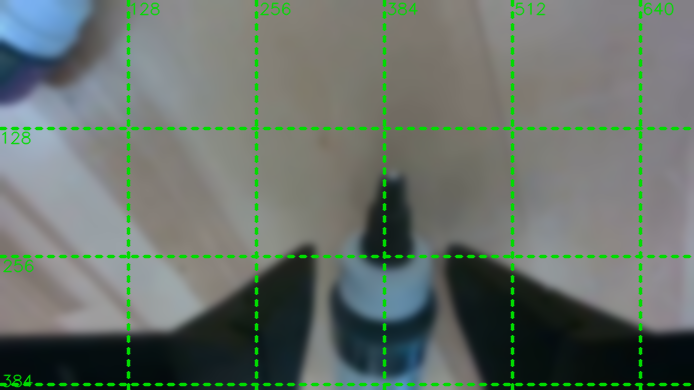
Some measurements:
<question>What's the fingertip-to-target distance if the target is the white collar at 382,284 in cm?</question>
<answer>Around 2.3 cm</answer>
